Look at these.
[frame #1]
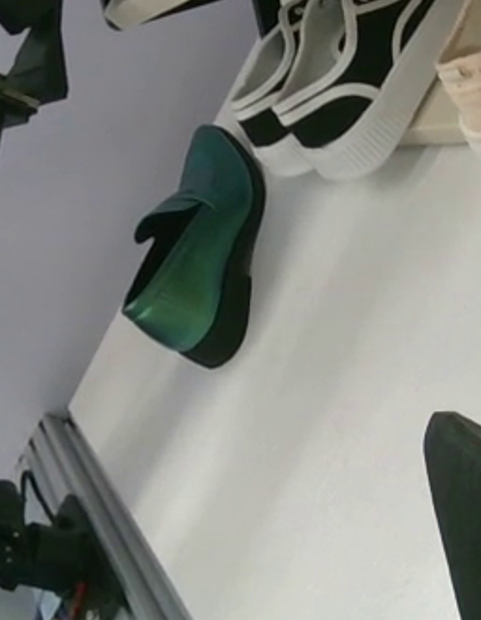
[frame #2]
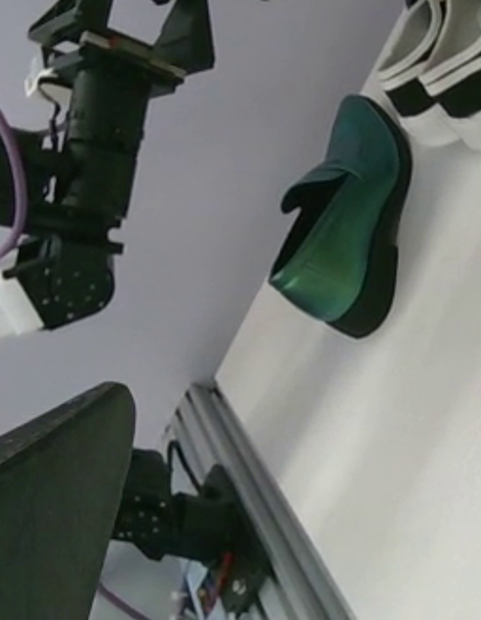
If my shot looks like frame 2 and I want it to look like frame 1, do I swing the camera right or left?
Right.
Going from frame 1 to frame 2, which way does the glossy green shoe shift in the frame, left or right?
Right.
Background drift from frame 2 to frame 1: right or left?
Left.
